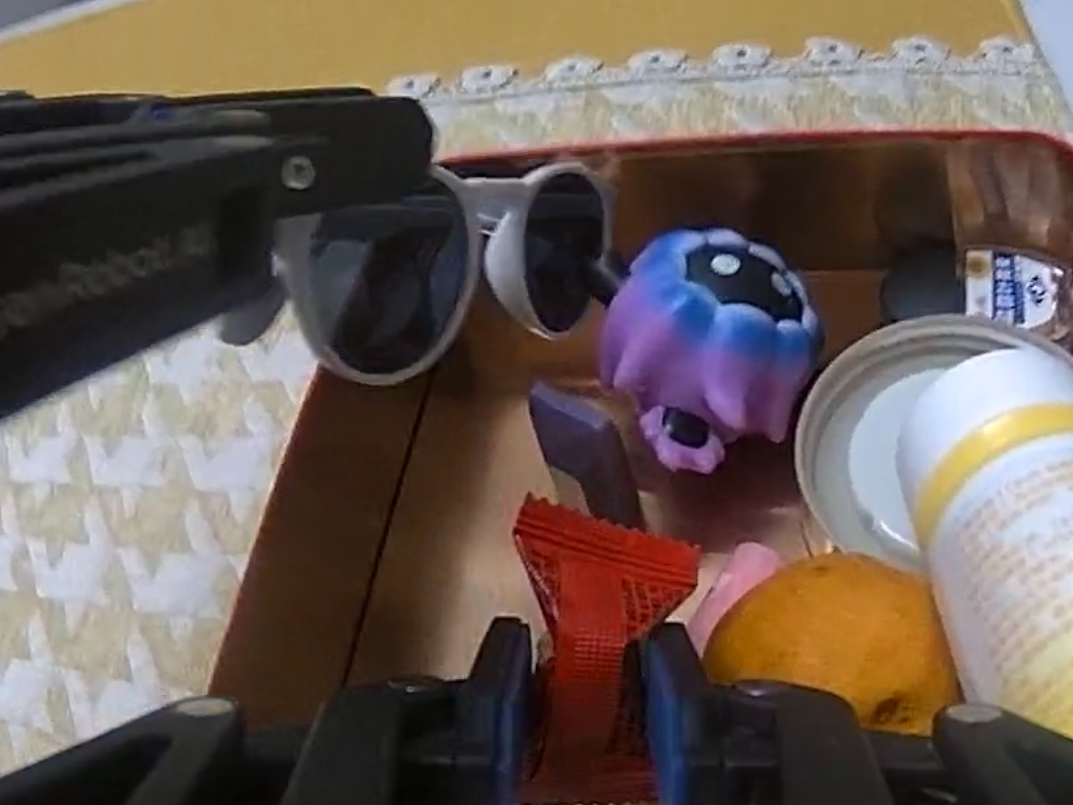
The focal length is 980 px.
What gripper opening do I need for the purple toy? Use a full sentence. In reality, the purple toy is 0.048 m wide.
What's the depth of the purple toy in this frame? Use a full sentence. The distance from the camera to the purple toy is 0.213 m.
